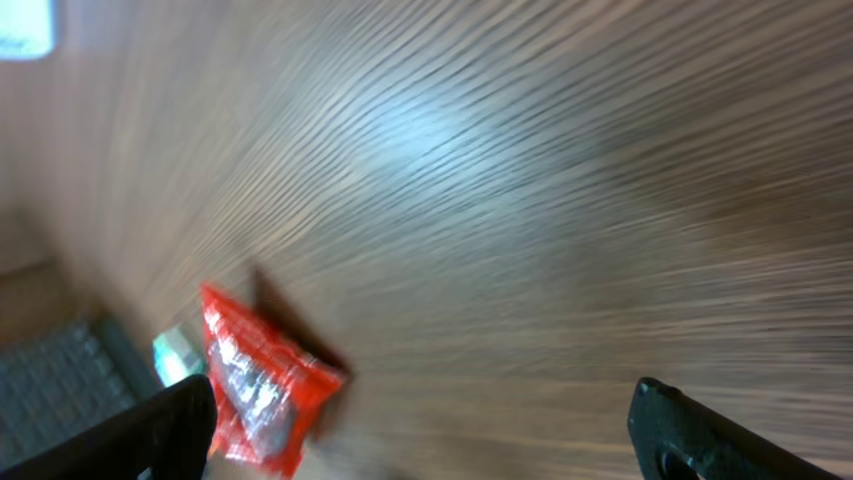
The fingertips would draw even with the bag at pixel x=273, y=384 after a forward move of 122 millimeters.
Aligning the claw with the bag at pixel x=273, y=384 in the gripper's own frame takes 88 millimeters to the left and 111 millimeters down.
